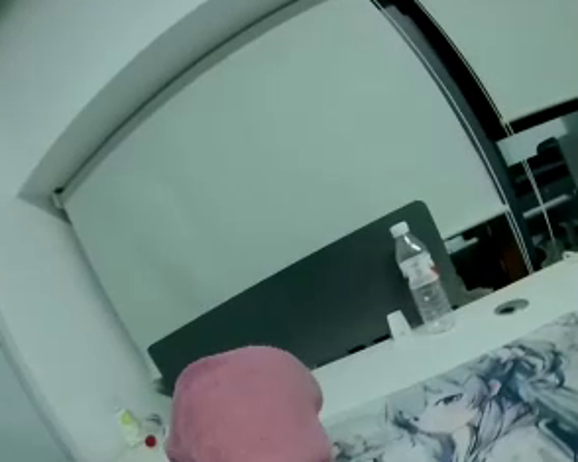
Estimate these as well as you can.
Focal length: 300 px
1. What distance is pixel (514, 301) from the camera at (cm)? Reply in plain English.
Looking through the camera, pixel (514, 301) is about 51.2 centimetres away.
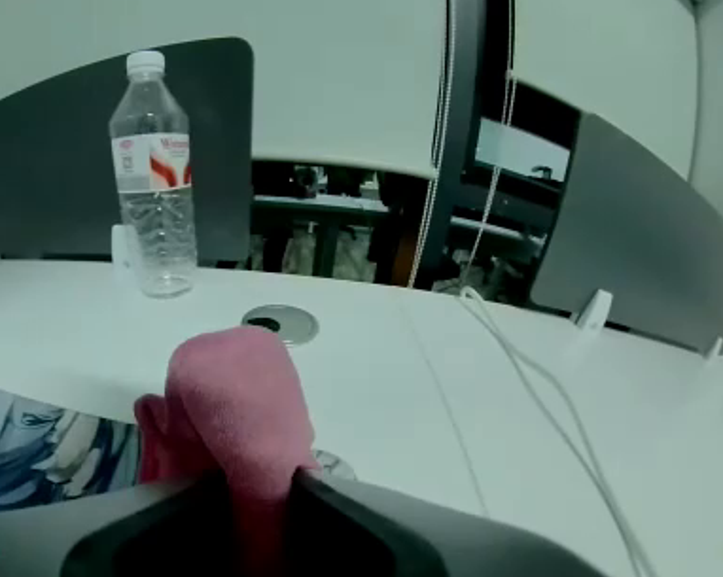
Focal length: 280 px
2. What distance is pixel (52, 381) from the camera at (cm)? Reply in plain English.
Looking through the camera, pixel (52, 381) is about 10.9 centimetres away.
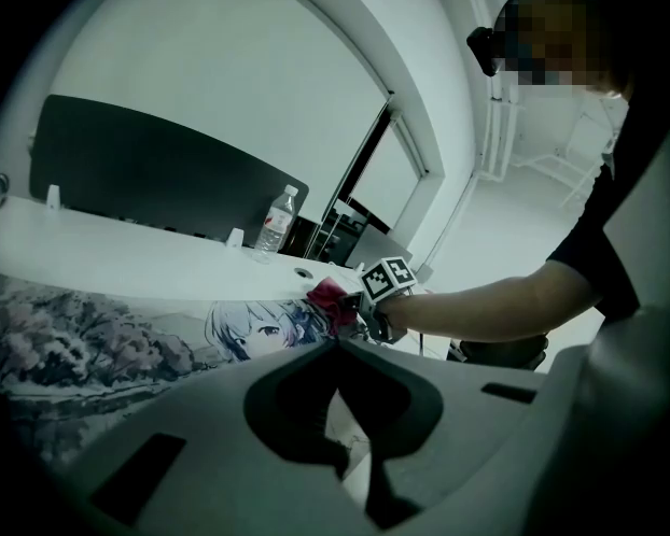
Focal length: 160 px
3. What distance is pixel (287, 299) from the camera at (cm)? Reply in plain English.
Looking through the camera, pixel (287, 299) is about 35.9 centimetres away.
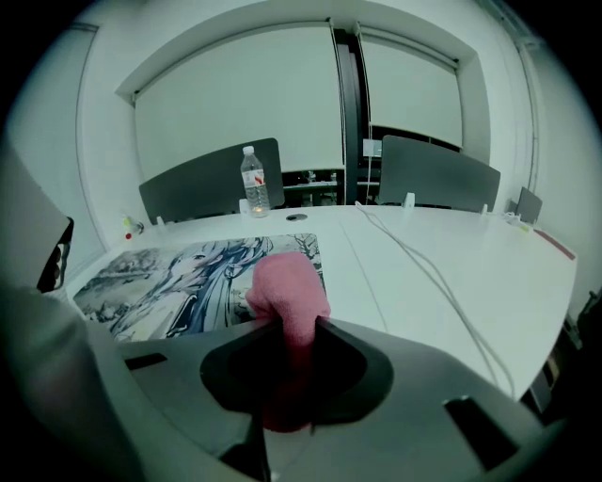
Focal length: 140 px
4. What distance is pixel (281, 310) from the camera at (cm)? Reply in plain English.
Looking through the camera, pixel (281, 310) is about 9.9 centimetres away.
